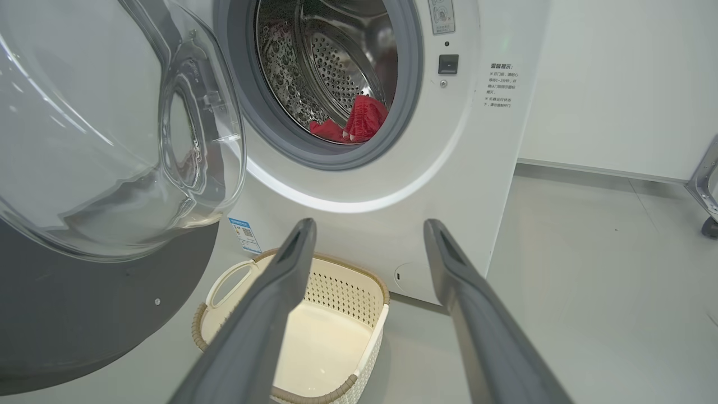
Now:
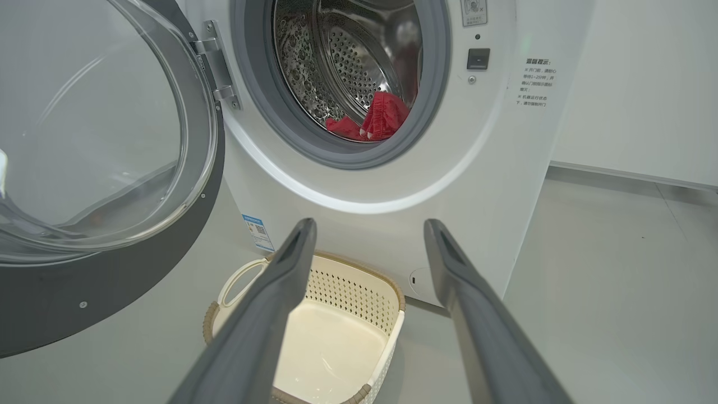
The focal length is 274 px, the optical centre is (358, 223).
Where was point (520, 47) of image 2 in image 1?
[485, 53]
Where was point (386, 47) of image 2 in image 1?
[367, 52]
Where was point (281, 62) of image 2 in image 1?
[265, 67]
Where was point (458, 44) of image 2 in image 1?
[429, 50]
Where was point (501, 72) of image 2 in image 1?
[469, 76]
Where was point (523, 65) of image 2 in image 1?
[488, 70]
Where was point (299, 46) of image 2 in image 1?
[282, 52]
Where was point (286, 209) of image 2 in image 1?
[274, 210]
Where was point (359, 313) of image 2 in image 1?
[346, 310]
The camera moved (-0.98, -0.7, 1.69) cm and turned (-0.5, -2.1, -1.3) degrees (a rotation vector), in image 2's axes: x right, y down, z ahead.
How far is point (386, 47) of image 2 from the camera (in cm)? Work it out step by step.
Match in image 1: (367, 52)
Lens distortion: small
Corrected for the turn = (367, 52) rotated by (0.5, 2.1, 1.3) degrees = (381, 49)
Shift in x = 381 - 386 = -5 px, too small to triangulate
Estimated depth ≈ 62.6 cm
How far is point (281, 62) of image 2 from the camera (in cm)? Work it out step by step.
Match in image 1: (265, 67)
Lens distortion: small
Corrected for the turn = (265, 67) rotated by (0.5, 2.1, 1.3) degrees = (279, 64)
Shift in x = 279 - 281 = -2 px, too small to triangulate
Estimated depth ≈ 49.0 cm
